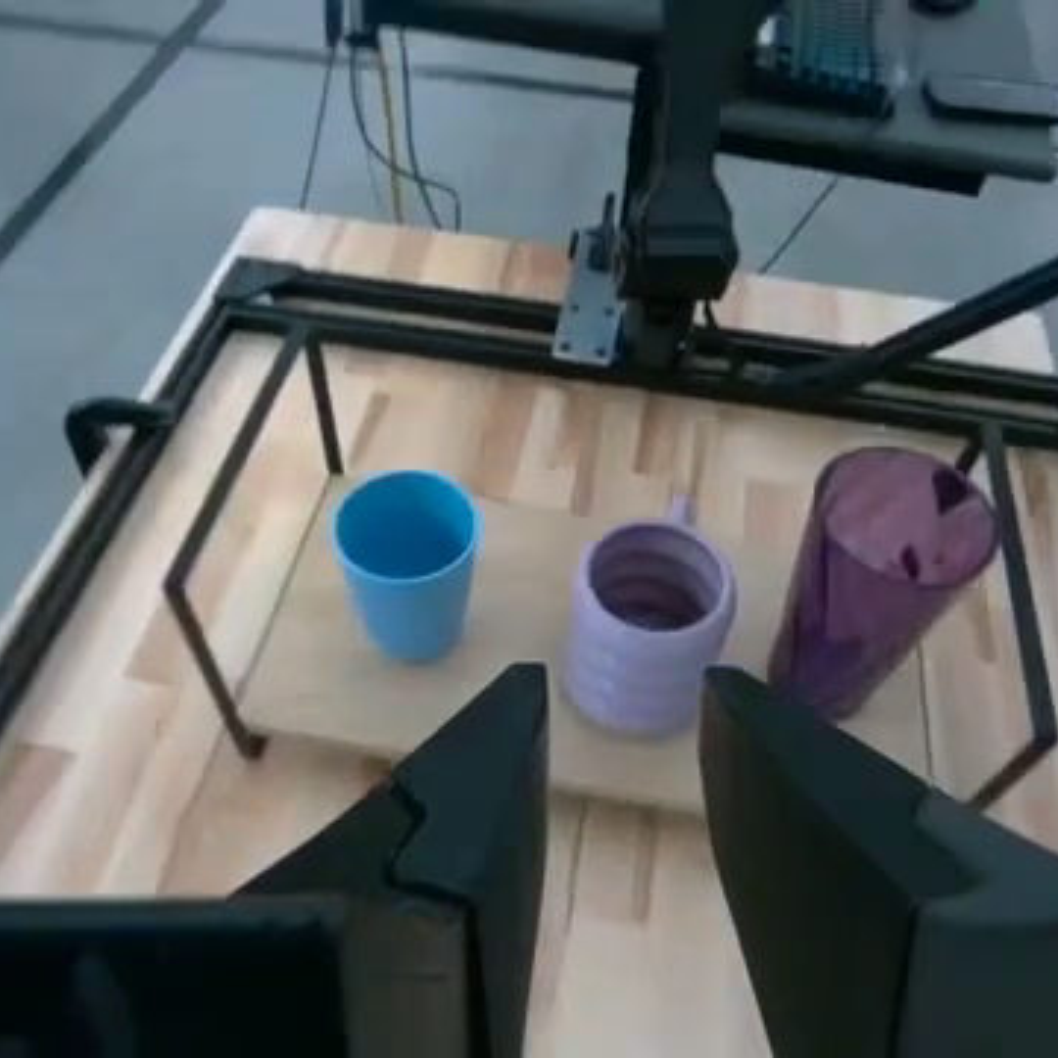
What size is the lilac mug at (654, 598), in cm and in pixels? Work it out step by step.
True size ≈ 12.5 cm
Endpoints: (641, 736), (662, 519)
Size in the image = sqrt((662 - 641)^2 + (736 - 519)^2) = 218 px
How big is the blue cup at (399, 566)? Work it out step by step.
True size ≈ 10.9 cm
Endpoints: (384, 655), (416, 472)
Size in the image = sqrt((416 - 384)^2 + (655 - 472)^2) = 186 px
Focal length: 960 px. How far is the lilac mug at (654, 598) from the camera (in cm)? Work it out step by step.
Depth = focal length * true size / size in the image = 960 * 12.5 / 218 = 55.0 cm
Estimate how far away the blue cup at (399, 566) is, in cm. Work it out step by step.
Depth = focal length * true size / size in the image = 960 * 10.9 / 186 = 56.3 cm
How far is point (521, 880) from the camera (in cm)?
8.1
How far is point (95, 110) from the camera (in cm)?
269.5
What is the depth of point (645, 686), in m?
0.52
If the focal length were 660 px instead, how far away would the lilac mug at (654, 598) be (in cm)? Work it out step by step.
Depth = focal length * true size / size in the image = 660 * 12.5 / 218 = 37.8 cm
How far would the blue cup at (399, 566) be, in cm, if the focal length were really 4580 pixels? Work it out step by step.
Depth = focal length * true size / size in the image = 4580 * 10.9 / 186 = 268.4 cm
